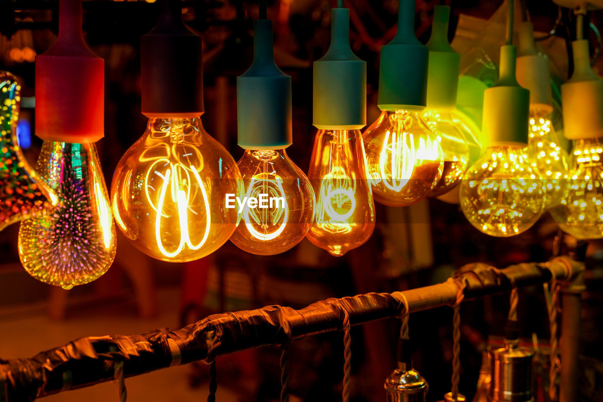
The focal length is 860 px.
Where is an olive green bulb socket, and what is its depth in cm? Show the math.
Pixel: (264, 96)
Endpoints: (262, 19), (265, 148)
Apparent size = sqrt((265 - 262)^2 + (148 - 19)^2) = 129 px
Physical size ≈ 11.0 cm
Depth = focal length * physical size / apparent size = 860 * 11.0 / 129 = 73.3 cm
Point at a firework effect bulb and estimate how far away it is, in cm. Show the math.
Pixel: (70, 222)
Endpoints: (65, 287), (76, 143)
Apparent size = sqrt((76 - 65)^2 + (287 - 143)^2) = 144 px
Physical size ≈ 11.7 cm
Depth = focal length * physical size / apparent size = 860 * 11.7 / 144 = 69.9 cm
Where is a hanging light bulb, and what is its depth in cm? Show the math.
Pixel: (340, 146)
Endpoints: (339, 9), (340, 255)
Apparent size = sqrt((340 - 339)^2 + (255 - 9)^2) = 246 px
Physical size ≈ 22.8 cm
Depth = focal length * physical size / apparent size = 860 * 22.8 / 246 = 79.7 cm
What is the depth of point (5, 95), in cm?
61.2
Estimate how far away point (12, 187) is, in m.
0.614
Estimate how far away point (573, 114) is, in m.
1.017
